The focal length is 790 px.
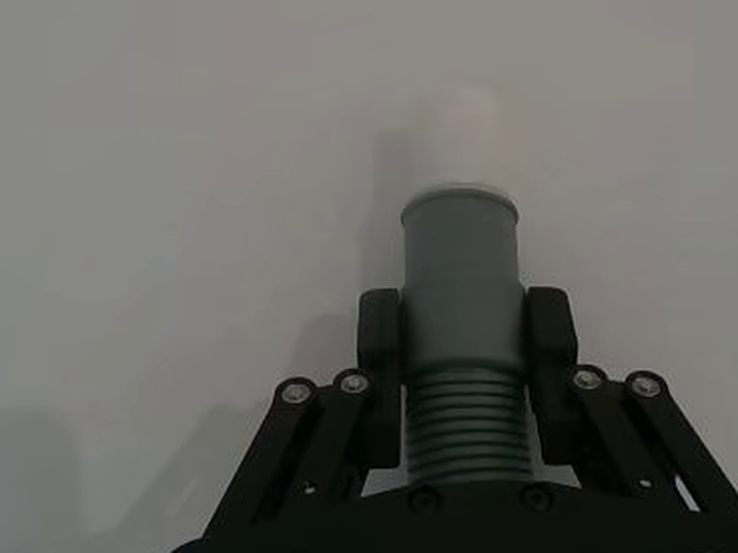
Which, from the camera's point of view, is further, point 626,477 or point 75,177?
point 75,177

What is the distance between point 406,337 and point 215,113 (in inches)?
3.94

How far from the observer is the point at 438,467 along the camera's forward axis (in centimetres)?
14.2

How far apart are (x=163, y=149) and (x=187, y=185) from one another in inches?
0.56

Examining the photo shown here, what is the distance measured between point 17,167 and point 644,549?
7.59 inches

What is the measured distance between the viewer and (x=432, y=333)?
0.151m

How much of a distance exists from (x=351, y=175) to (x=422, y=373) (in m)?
0.072

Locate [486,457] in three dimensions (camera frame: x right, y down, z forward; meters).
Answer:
(0.021, 0.032, 0.140)

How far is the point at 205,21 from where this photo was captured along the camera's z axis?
0.763ft

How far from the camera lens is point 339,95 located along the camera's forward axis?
215 millimetres

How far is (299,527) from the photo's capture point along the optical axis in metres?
0.109

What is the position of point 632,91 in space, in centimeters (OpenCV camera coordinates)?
(6.8, -4.8, 19.6)

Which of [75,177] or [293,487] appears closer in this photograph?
[293,487]

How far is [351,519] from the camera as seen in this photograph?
0.109 m

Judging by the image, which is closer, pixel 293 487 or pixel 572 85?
pixel 293 487

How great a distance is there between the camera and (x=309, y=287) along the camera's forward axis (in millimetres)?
195

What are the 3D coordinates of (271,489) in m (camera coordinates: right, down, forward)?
(-0.015, 0.033, 0.125)

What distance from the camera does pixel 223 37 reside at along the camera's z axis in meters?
0.229

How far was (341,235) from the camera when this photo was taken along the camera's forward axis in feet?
0.653

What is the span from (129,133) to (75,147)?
16 mm

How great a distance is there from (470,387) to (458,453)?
1.3 centimetres
